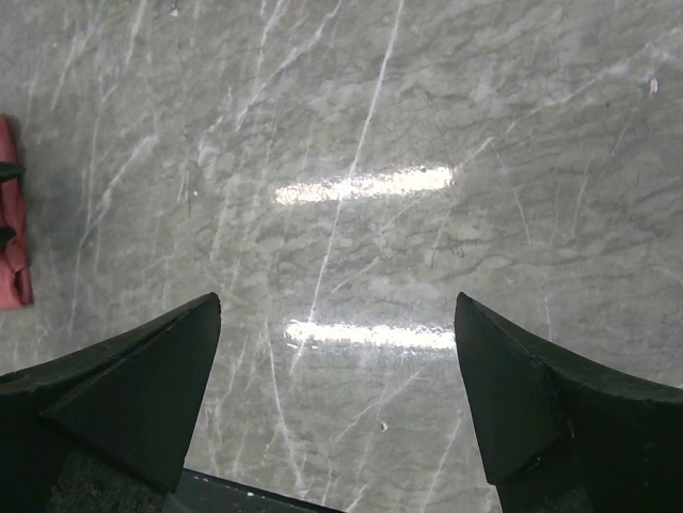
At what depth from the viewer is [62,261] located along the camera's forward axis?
0.457 m

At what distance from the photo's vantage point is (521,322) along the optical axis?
0.253m

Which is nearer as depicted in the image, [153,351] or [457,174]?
[153,351]

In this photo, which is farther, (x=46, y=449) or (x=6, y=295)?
(x=6, y=295)

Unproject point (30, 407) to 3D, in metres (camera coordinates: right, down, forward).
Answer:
(-0.048, 0.023, 0.062)

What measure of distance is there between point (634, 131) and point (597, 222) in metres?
0.051

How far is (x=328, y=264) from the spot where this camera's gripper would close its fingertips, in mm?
161

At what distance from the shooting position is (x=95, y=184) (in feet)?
1.388

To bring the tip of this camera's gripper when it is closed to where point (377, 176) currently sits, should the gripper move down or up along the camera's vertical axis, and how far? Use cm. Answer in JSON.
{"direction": "up", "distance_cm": 7.2}

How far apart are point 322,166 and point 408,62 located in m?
0.091

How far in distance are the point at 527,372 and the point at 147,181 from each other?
0.389 meters

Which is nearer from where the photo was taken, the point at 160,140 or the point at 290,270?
the point at 290,270

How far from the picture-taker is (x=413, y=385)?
11.28 inches

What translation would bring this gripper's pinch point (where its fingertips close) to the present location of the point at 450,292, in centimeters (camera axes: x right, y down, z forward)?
(7.1, 0.6, 12.2)

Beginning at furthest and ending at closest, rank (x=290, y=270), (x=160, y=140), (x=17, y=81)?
(x=17, y=81) > (x=160, y=140) > (x=290, y=270)

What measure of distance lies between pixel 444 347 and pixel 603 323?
0.307ft

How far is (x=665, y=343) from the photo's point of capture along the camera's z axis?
0.729ft

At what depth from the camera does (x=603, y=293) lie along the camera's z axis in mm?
233

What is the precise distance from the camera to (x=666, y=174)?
217mm

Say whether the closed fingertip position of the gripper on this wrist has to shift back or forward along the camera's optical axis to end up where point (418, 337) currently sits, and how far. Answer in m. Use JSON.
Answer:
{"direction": "forward", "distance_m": 0.133}

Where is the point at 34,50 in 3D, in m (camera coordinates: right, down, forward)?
(-0.346, -0.223, 0.455)

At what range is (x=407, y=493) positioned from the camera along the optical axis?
0.964 feet

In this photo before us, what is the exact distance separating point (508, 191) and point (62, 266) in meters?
0.464

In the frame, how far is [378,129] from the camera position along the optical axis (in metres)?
0.286

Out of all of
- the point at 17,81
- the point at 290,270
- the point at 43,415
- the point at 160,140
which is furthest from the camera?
the point at 17,81

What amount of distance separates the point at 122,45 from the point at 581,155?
16.02 inches

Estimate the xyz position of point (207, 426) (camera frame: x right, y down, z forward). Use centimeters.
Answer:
(-12.8, 15.5, 37.5)
